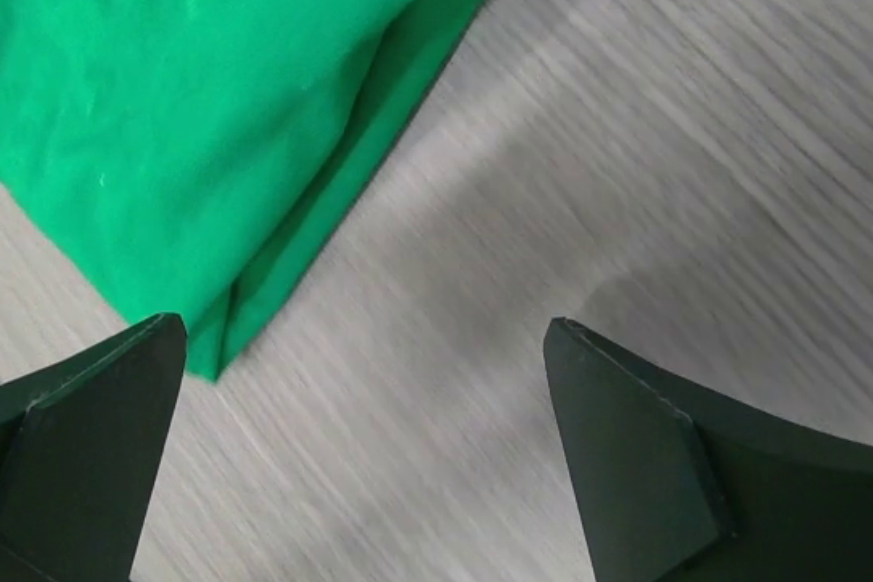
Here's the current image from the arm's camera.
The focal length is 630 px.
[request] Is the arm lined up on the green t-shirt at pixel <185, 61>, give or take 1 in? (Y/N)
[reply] N
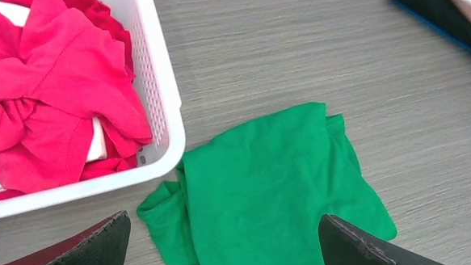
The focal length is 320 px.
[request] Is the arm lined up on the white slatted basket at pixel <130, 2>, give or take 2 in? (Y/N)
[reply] N
